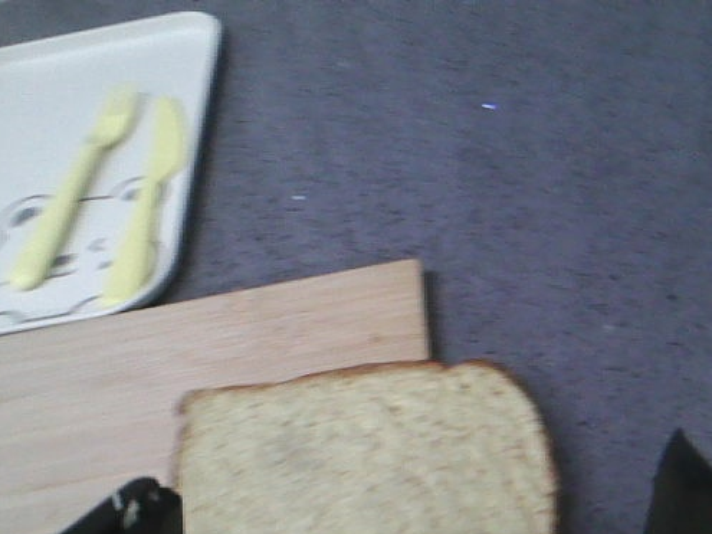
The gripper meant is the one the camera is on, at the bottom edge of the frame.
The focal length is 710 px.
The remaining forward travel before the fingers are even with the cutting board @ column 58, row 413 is 18.9 centimeters.
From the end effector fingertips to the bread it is 14.6 centimeters.
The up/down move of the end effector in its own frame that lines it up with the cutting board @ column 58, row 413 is 7.8 centimeters down.
